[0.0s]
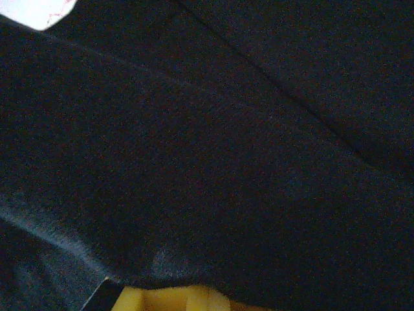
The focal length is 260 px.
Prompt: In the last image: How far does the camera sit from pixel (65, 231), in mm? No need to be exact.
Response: Roughly 80 millimetres

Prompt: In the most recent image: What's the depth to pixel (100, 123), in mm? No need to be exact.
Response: Roughly 92 millimetres

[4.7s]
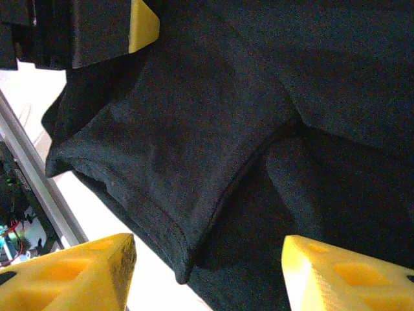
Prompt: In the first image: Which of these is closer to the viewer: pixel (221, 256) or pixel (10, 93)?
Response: Pixel (221, 256)

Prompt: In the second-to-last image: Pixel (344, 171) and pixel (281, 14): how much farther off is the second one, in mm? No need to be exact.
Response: Roughly 35 millimetres

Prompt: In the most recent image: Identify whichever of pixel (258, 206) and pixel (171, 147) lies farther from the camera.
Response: Pixel (171, 147)

